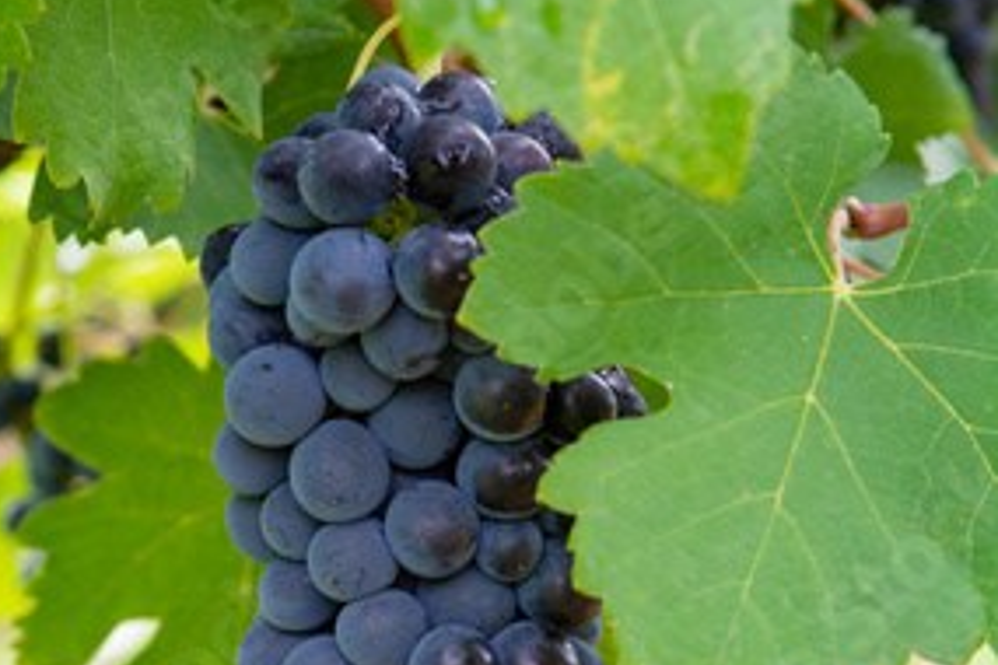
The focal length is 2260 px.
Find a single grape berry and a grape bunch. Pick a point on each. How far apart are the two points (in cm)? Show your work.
Single grape berry: pixel (348, 176), depth: about 35.2 cm
Grape bunch: pixel (404, 579), depth: about 36.9 cm
Difference in the image plane: about 6.4 cm
Depth difference = 36.9 - 35.2 = 1.7 cm
Straight-line distance = sqrt(difference in the image plane^2 + depth difference^2) = sqrt(6.4^2 + 1.7^2) = 6.6 cm
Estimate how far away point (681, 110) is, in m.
0.31
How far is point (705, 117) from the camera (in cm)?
31.5
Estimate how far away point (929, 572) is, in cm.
36.3
